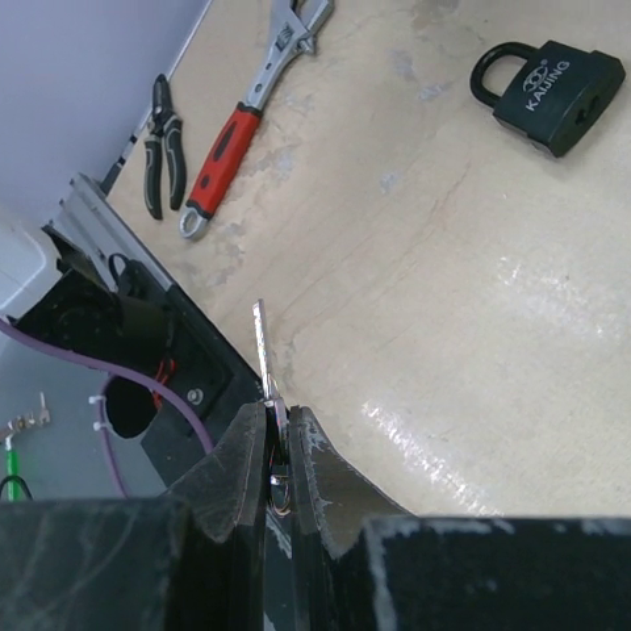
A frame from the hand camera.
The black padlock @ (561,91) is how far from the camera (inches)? 13 inches
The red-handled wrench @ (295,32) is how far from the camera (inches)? 19 inches
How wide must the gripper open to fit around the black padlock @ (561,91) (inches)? 2 inches
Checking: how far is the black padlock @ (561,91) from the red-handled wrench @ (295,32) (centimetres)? 26 centimetres
